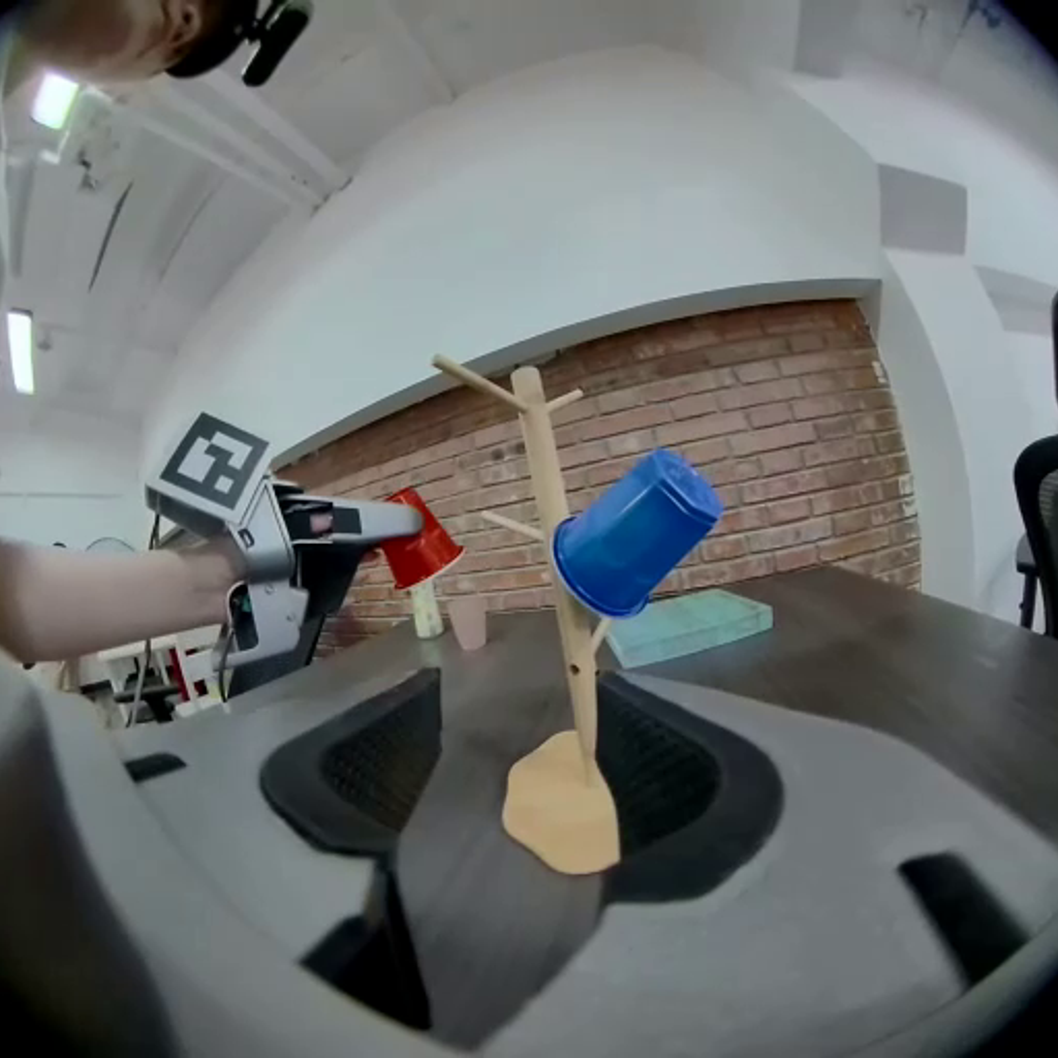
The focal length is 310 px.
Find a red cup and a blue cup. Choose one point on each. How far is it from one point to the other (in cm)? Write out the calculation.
Red cup: pixel (422, 556), depth ≈ 24.3 cm
Blue cup: pixel (612, 552), depth ≈ 15.4 cm
Gap in the image plane ≈ 12.3 cm
Depth gap = 24.3 − 15.4 = 8.9 cm
Distance = √(gap in the image plane² + depth gap²) = √(12.3² + 8.9²) = 15.2 cm
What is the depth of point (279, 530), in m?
0.164
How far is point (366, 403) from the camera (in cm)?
87.5
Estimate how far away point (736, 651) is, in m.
0.363
